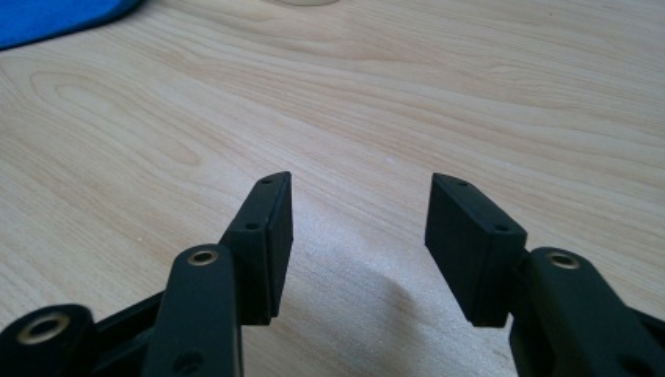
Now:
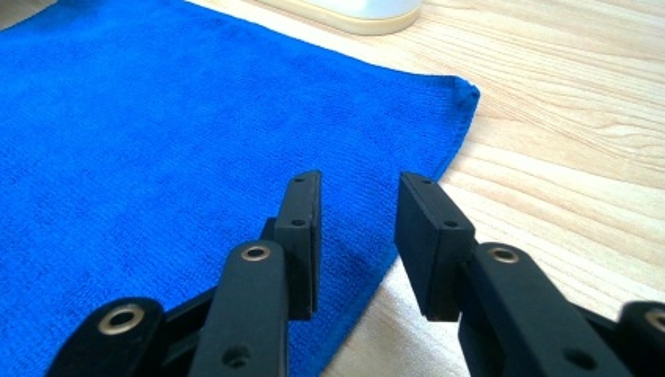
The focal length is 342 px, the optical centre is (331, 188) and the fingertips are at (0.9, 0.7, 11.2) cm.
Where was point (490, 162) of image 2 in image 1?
[401, 91]
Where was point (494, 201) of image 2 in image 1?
[403, 116]
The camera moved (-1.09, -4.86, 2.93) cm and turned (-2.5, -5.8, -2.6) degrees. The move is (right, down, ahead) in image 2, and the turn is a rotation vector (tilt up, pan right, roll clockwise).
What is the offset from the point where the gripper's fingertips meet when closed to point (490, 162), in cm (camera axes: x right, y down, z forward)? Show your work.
Match in image 1: (401, 91)
Lens distortion: small
Corrected for the turn = (401, 91) rotated by (2.5, 5.8, 2.6) degrees = (444, 76)
Shift in y = 76 − 162 = -86 px
Pixels from centre = 76 − 188 = -112 px
Depth = (focal length × move down − pixels from centre × move ahead) ÷ shift = (342 × (-4.86) − (-112) × 2.93) ÷ (-86) = (-1662.12 − (-328.16)) ÷ (-86) = -1333.96 ÷ (-86) = 15.5 cm
Right of the camera = (x − centre x) × depth ÷ focal length = (490 − 331) × 15.5 ÷ 342 = 7.2 cm
Down from the camera = (y − centre y) × depth ÷ focal length = (162 − 188) × 15.5 ÷ 342 = -1.2 cm
From the fingertips = (right, down, depth) − fingertips = (7.2, -1.2, 15.5) − (0.9, 0.7, 11.2) = (6.3, -1.9, 4.3) cm
Would closing now pinch that exact spot? no
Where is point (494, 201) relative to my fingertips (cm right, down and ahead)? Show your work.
Match in image 1: (403, 116)
Lens distortion: small
Corrected for the turn = (403, 116) rotated by (2.5, 5.8, 2.6) degrees = (445, 102)
Shift in y = 102 − 201 = -99 px
Pixels from centre = 102 − 188 = -86 px
Depth = (focal length × move down − pixels from centre × move ahead) ÷ shift = (342 × (-4.86) − (-86) × 2.93) ÷ (-99) = (-1662.12 − (-251.98)) ÷ (-99) = -1410.14 ÷ (-99) = 14.2 cm
Right of the camera = (x − centre x) × depth ÷ focal length = (494 − 331) × 14.2 ÷ 342 = 6.8 cm
Down from the camera = (y − centre y) × depth ÷ focal length = (201 − 188) × 14.2 ÷ 342 = 0.5 cm
From the fingertips = (right, down, depth) − fingertips = (6.8, 0.5, 14.2) − (0.9, 0.7, 11.2) = (5.9, -0.2, 3.0) cm
Would closing now pinch that exact spot? no
